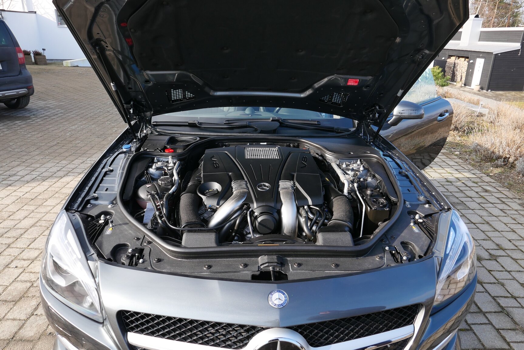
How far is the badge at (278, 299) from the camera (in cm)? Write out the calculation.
Endpoints: (267, 298), (288, 298)
Real span ≈ 5.8 cm
Apparent span = 288 - 267 = 21 px
Focal length ≈ 350 px
Distance = focal length * real span / apparent span = 350 * 5.8 / 21 = 96.7 cm
